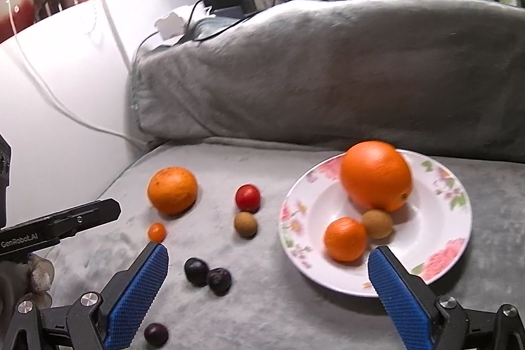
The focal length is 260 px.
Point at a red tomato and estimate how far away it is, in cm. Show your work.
Pixel: (247, 198)
Opposite edges: (235, 198), (260, 198)
Size in the image = 260 − 235 = 25 px
Actual size ≈ 3.0 cm
Distance from the camera = focal length × actual size / size in the image = 260 × 3.0 / 25 = 31.2 cm
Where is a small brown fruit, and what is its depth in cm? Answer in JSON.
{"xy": [379, 223], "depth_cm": 20.3}
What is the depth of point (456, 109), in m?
0.237
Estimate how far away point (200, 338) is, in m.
0.181
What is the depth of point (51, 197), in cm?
36.6
